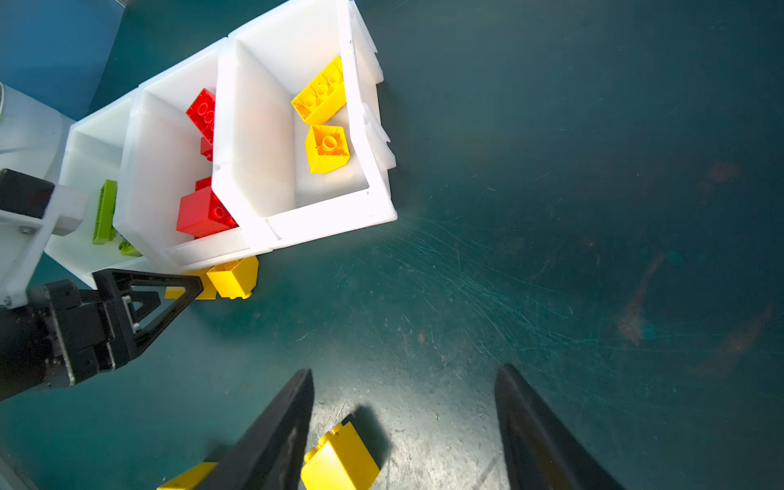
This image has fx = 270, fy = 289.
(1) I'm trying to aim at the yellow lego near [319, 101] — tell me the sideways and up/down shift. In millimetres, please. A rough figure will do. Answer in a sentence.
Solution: Move 68 mm left and 70 mm up.
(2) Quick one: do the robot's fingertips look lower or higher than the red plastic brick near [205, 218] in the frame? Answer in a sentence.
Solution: The robot's fingertips are lower in the frame.
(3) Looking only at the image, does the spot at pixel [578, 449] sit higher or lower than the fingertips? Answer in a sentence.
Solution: In the image, the spot at pixel [578, 449] appears lower than the fingertips.
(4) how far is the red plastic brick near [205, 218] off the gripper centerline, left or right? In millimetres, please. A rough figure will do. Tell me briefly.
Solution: From here, 163 mm left.
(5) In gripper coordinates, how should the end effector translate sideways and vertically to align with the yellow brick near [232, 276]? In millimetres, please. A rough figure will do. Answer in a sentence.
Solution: Move 146 mm left and 66 mm down.
